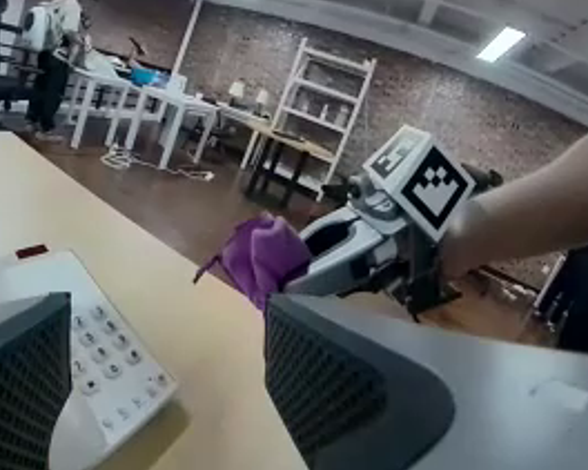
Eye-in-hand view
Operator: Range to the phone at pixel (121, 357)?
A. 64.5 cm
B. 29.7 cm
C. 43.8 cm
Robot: B
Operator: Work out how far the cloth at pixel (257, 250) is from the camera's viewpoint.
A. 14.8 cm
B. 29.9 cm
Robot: B
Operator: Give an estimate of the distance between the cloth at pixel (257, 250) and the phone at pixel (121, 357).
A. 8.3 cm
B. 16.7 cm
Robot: B
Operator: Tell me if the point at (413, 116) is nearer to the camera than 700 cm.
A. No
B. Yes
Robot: B
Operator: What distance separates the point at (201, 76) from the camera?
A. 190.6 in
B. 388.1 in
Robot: A
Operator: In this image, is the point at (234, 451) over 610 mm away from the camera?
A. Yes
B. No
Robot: B
